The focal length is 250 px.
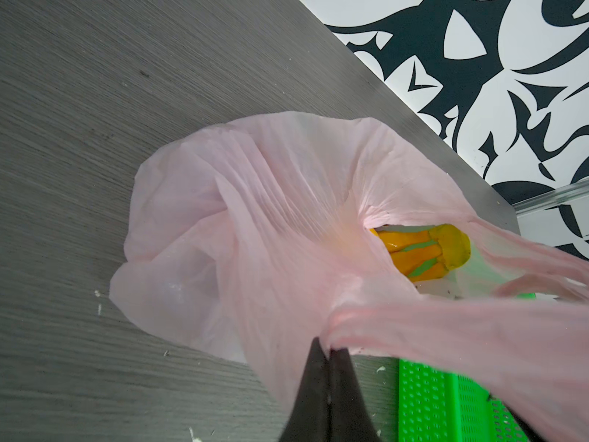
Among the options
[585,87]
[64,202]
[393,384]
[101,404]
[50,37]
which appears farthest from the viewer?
[585,87]

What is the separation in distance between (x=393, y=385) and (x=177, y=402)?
0.243 metres

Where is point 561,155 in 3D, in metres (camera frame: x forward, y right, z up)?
(0.590, 0.747, 0.169)

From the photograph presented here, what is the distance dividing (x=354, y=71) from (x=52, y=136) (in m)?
0.463

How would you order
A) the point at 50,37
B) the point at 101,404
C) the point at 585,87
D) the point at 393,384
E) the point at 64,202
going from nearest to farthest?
the point at 101,404 < the point at 64,202 < the point at 50,37 < the point at 393,384 < the point at 585,87

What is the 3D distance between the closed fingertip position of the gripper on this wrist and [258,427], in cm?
18.4

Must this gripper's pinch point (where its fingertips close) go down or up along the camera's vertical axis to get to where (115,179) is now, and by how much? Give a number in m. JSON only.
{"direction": "up", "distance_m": 0.082}

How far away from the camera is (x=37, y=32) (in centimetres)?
23.9

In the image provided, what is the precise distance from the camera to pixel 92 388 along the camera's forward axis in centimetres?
19.2

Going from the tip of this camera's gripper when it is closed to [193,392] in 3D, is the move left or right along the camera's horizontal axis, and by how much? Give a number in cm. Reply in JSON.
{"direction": "left", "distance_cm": 9.1}

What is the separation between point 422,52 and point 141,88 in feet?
1.756

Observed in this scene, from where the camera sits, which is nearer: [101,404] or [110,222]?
[101,404]

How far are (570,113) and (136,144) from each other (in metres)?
0.867

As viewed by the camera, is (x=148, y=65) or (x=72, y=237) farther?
(x=148, y=65)

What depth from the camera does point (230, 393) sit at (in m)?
0.226

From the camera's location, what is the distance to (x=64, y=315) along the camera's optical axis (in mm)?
196

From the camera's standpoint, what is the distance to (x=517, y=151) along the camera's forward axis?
2.022ft

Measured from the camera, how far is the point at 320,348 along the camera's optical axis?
0.084 m

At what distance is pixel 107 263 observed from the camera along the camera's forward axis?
0.214m

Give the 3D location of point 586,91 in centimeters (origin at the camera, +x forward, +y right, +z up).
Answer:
(45.7, 65.2, 27.0)

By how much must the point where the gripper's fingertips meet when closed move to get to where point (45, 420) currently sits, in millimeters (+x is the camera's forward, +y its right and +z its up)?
(84, -163, -67)

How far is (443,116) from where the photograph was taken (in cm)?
59.2

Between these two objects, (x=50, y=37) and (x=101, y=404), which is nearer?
(x=101, y=404)

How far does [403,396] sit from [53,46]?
1.589 ft

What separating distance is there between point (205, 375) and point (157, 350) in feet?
0.140

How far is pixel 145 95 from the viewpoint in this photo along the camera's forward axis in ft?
0.875

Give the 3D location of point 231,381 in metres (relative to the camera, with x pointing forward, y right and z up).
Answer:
(0.229, -0.052, -0.130)
